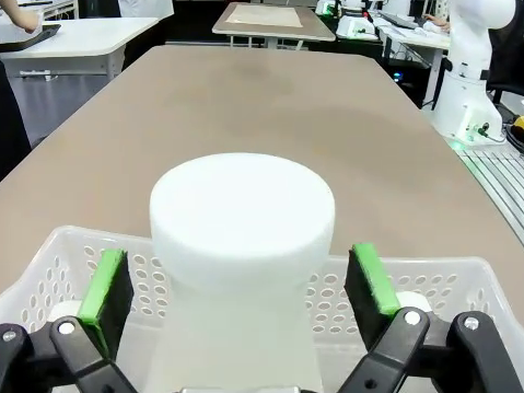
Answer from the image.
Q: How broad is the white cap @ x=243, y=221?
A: It measures about 4.6cm.
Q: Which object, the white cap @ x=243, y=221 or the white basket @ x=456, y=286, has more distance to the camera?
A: The white basket is deeper.
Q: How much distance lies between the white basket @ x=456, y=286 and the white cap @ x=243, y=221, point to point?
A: Around 20.6cm.
